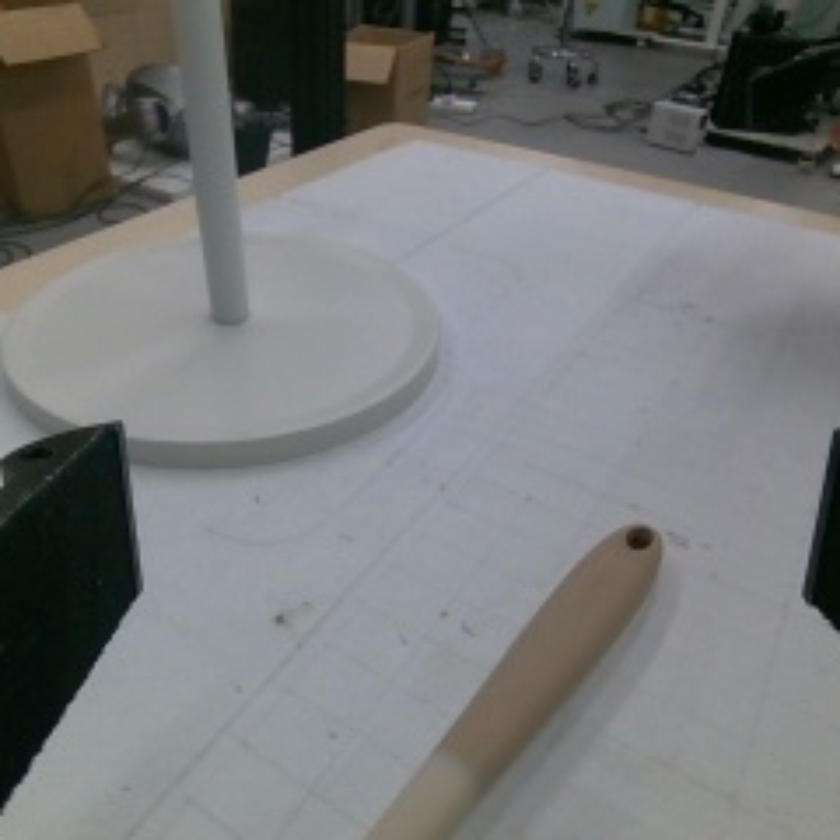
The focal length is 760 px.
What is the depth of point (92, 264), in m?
0.417
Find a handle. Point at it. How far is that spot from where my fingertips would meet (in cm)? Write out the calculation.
Where the fingertips would meet: at (460, 470), depth ≈ 11.4 cm
Handle: at (582, 617), depth ≈ 23.2 cm
Forward = object depth - fingertip depth = 23.2 - 11.4 = 11.8 cm
Right of the fingertips ≈ 4.7 cm
Down from the fingertips ≈ 5.3 cm
Straight-line distance = √(forward² + right² + down²) = √(11.8² + 4.7² + 5.3²) = 13.8 cm
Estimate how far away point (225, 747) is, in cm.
20.6
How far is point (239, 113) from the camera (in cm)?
229.0
